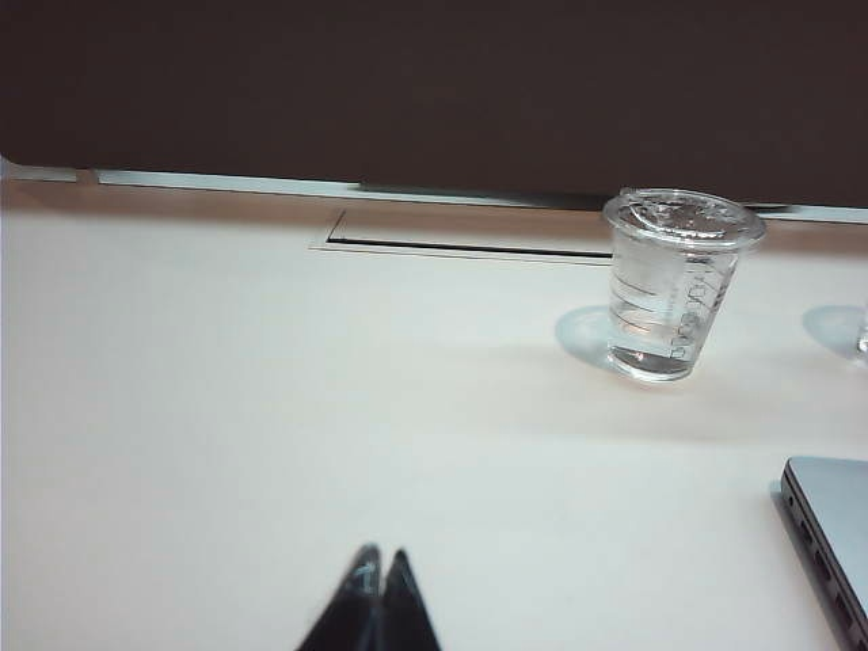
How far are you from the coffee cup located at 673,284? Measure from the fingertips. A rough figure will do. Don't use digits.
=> Thirty-three centimetres.
